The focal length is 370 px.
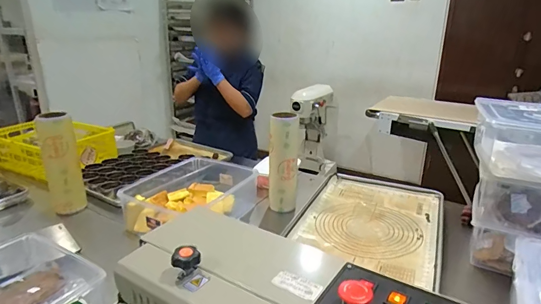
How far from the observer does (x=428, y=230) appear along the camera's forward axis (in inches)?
41.98

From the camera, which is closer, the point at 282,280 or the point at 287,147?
the point at 282,280

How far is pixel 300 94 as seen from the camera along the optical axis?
9.013ft

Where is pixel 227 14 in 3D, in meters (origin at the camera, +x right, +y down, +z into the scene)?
(-0.180, -0.577, 1.548)

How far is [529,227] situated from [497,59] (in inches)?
78.72

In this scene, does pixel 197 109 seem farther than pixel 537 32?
No

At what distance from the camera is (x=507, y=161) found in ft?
2.691

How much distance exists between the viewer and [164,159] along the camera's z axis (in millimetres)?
1534

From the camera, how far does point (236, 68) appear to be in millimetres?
1620

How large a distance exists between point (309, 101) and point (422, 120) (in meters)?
0.806

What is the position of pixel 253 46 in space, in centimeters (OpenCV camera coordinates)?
(-7.5, -46.6, 162.2)

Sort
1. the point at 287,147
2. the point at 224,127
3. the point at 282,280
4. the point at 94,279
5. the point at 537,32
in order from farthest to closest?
the point at 537,32, the point at 224,127, the point at 287,147, the point at 94,279, the point at 282,280

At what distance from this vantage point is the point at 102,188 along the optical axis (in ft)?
4.192

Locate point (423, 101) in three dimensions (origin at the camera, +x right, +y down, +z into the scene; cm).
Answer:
(104.2, -34.4, 251.1)

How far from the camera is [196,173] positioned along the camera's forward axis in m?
1.397

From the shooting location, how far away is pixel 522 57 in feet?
7.769

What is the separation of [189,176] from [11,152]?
721 mm

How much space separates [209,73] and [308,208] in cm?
75.3

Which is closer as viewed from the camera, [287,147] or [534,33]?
[287,147]

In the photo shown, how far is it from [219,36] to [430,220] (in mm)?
1079

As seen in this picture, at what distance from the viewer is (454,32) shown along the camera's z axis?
2.546 m

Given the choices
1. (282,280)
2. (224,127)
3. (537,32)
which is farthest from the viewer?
(537,32)

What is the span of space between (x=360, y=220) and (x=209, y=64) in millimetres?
897
